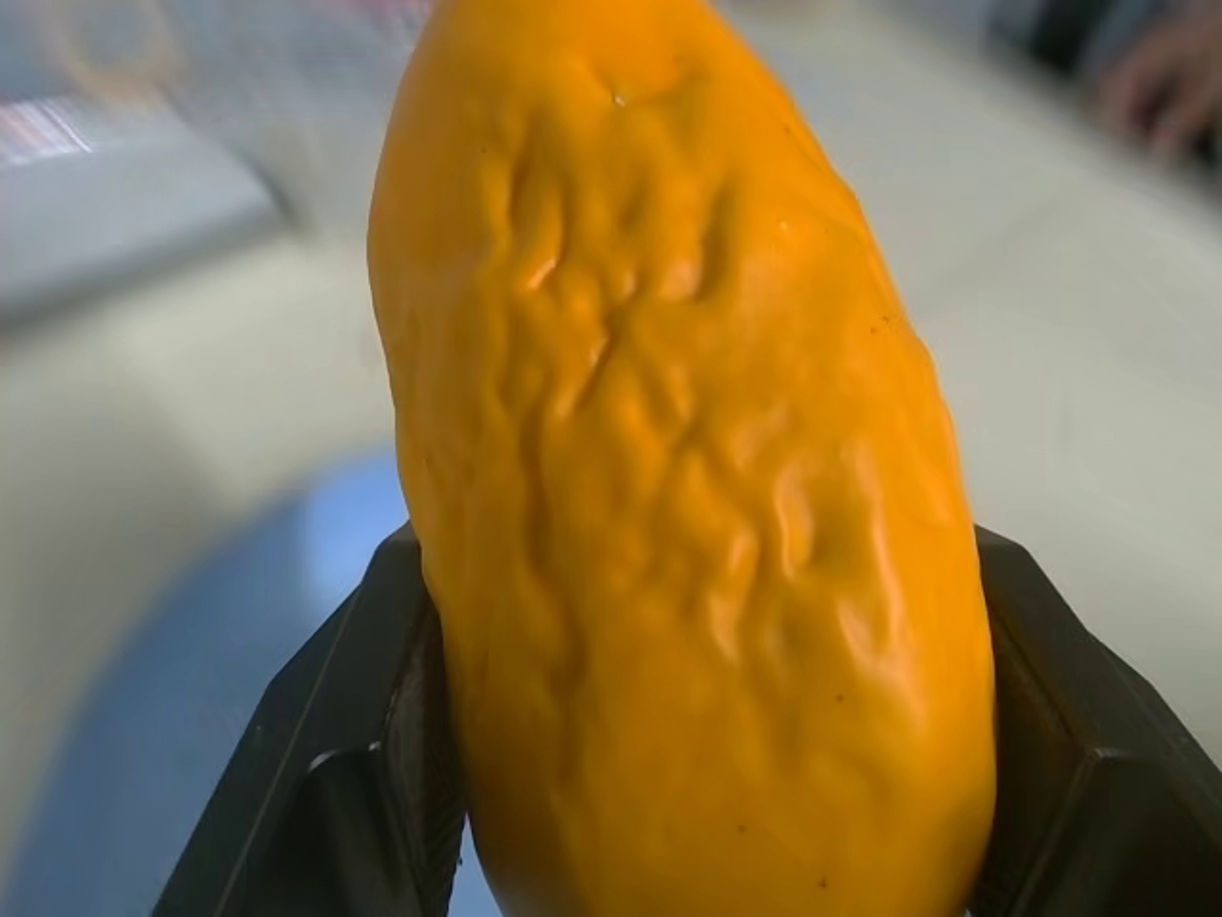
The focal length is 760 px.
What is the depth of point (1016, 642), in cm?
6.5
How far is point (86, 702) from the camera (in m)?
0.146
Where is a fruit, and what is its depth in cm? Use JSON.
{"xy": [680, 467], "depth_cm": 5.6}
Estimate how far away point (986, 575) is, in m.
0.073
